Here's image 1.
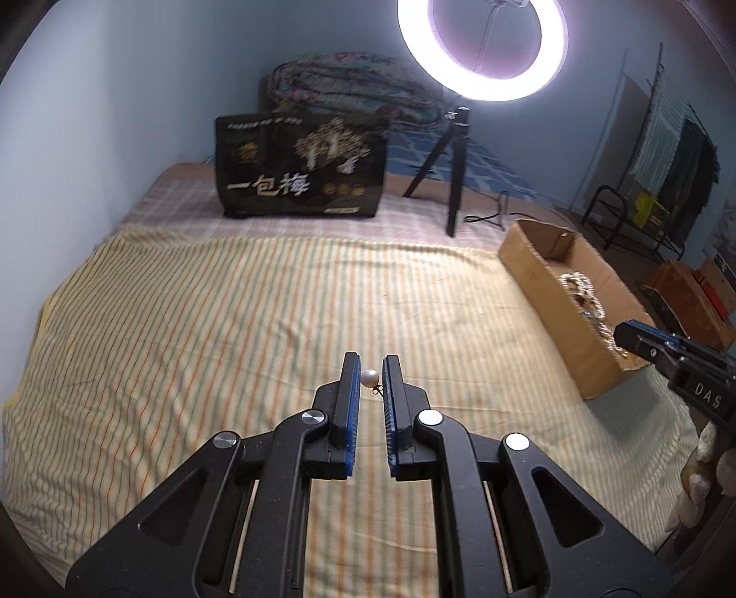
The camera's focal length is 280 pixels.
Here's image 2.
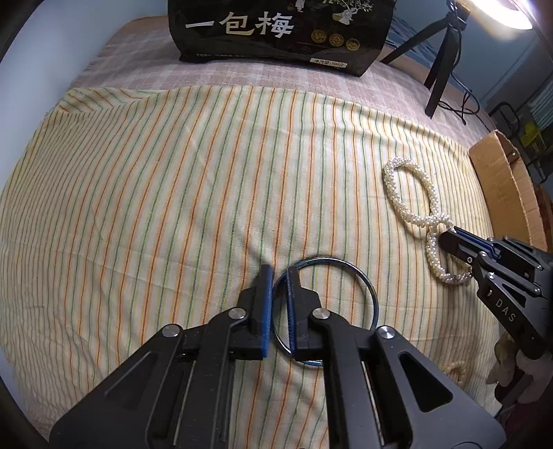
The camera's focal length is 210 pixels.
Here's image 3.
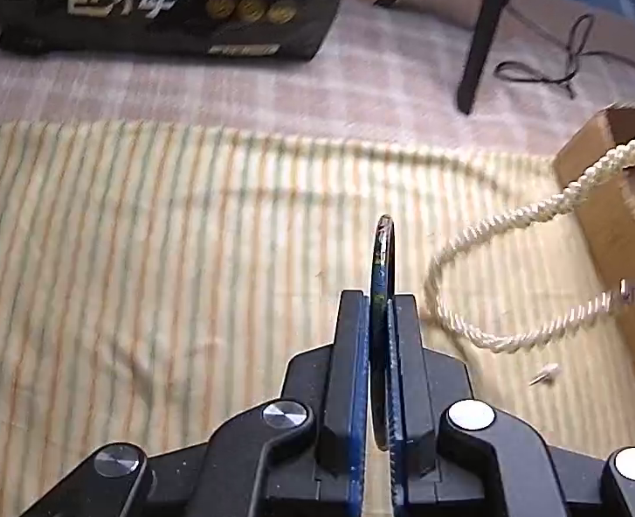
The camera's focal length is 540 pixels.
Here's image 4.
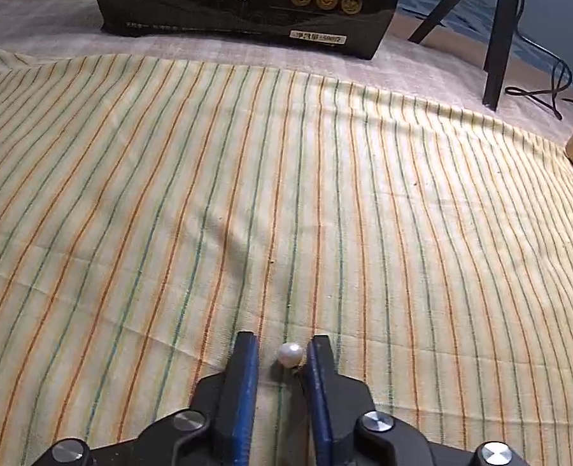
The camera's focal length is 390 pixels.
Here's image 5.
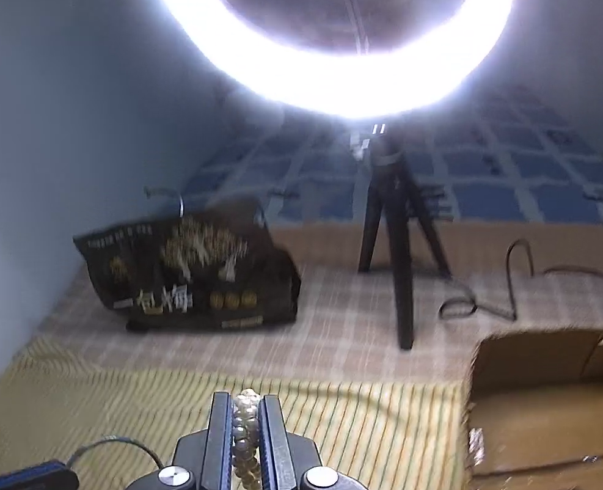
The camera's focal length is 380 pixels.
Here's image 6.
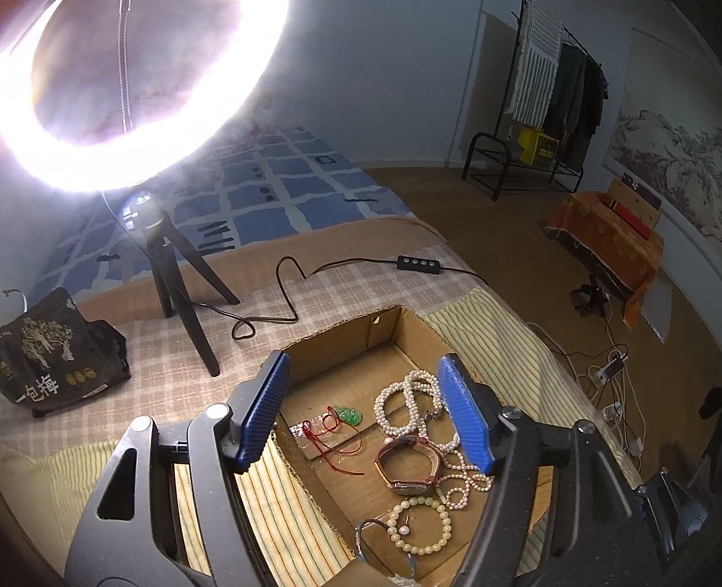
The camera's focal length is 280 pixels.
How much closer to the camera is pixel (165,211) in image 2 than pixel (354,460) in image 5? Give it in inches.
5.4
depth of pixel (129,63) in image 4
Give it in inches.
8.3
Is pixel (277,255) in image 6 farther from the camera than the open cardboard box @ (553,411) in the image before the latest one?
Yes.
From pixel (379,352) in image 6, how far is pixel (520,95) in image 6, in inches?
72.8
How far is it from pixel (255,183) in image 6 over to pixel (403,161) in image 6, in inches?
54.6
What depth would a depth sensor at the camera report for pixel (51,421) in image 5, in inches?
13.0
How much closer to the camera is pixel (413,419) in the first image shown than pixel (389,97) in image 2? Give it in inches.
5.1
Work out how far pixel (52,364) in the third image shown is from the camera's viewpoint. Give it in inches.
9.0
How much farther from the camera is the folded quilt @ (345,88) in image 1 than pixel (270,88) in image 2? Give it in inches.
28.2
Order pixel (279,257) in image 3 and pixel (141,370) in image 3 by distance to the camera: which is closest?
pixel (141,370) in image 3
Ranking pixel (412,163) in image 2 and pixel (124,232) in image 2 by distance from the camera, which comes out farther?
pixel (412,163) in image 2
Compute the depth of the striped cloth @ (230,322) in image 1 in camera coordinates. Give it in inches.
9.4
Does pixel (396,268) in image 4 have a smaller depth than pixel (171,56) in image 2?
Yes.
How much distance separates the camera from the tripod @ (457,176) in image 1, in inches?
15.7
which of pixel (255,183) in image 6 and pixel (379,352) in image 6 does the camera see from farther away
pixel (255,183) in image 6
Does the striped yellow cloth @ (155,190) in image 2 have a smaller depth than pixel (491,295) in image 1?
Yes.
